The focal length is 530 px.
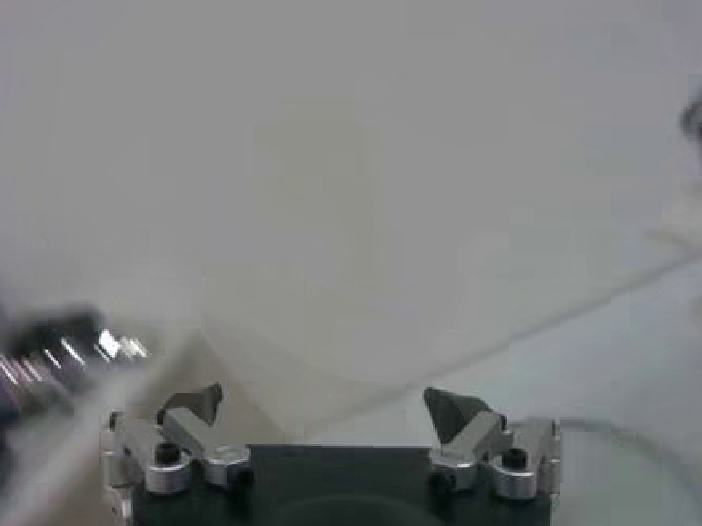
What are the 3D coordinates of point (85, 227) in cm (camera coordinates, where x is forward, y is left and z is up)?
(63.7, 33.6, 4.5)

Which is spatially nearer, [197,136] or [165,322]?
[197,136]

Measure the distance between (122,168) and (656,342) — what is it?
0.596m

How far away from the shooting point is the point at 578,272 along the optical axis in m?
0.611

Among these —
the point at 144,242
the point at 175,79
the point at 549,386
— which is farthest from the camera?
the point at 144,242

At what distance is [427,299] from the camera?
24.87 inches

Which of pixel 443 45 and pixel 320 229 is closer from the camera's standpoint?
pixel 443 45

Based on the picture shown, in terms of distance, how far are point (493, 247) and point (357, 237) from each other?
0.154 m

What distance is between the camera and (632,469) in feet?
1.277

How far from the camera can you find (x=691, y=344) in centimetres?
47.5

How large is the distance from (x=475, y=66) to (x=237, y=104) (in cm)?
26.1

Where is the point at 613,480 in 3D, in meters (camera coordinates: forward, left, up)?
(0.389, -0.186, -0.155)

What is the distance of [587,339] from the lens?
0.562 meters

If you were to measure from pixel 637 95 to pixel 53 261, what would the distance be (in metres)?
0.707

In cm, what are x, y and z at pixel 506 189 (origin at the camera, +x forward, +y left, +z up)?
(59.3, -16.8, 8.0)

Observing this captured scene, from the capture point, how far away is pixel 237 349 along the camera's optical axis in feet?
2.192

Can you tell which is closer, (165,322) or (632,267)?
(632,267)

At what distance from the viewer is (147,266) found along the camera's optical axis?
25.50 inches

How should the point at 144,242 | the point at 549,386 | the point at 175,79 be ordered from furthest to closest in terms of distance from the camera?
the point at 144,242, the point at 175,79, the point at 549,386

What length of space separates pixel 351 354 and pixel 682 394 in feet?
1.129

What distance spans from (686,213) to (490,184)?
344 mm

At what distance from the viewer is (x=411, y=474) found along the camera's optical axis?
0.157 metres

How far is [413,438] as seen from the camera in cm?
56.9
